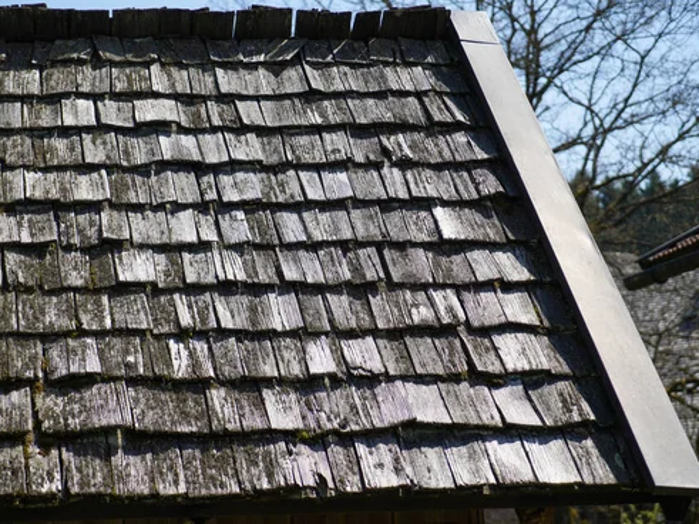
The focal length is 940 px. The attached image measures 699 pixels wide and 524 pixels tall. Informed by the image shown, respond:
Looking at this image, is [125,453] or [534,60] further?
[534,60]

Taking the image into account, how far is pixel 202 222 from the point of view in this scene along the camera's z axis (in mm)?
4118

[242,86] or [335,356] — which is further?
[242,86]

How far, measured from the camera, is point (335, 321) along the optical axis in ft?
12.6

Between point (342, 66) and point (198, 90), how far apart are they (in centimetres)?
80

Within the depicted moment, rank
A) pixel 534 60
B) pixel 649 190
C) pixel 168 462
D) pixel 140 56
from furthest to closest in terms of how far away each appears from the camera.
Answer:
pixel 649 190, pixel 534 60, pixel 140 56, pixel 168 462

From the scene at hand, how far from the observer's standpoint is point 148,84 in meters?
4.67

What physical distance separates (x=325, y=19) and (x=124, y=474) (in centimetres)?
285

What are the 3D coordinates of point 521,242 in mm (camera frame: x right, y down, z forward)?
(793, -88, 4338)

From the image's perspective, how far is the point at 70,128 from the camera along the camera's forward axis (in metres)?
4.40

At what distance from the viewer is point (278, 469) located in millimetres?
3360

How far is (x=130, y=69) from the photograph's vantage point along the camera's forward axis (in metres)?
4.75

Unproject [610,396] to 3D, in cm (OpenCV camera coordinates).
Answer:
(105, 54, 379)

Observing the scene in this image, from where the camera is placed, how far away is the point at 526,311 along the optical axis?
13.3ft

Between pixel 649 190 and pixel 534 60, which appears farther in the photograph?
pixel 649 190

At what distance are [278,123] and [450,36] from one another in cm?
130

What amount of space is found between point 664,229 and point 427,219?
13875 millimetres

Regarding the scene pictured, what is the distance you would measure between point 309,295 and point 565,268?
1156 millimetres

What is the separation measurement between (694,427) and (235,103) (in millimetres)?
13774

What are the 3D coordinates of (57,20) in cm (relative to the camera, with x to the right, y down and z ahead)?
(-152, -126, 486)

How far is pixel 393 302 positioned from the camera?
3.96m

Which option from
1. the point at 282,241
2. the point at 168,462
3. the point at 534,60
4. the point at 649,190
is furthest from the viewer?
the point at 649,190

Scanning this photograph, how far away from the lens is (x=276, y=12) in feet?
16.5
